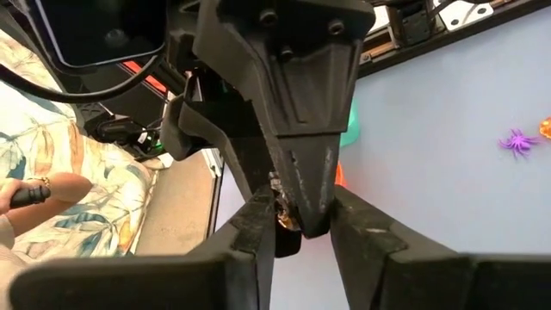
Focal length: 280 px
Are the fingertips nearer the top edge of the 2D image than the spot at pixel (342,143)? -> no
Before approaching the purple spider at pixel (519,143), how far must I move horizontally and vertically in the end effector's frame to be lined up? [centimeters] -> 23.9 cm to the right and 3.3 cm down
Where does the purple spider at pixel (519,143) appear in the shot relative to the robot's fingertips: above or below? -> above
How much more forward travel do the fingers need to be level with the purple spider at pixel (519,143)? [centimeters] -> 17.1 cm
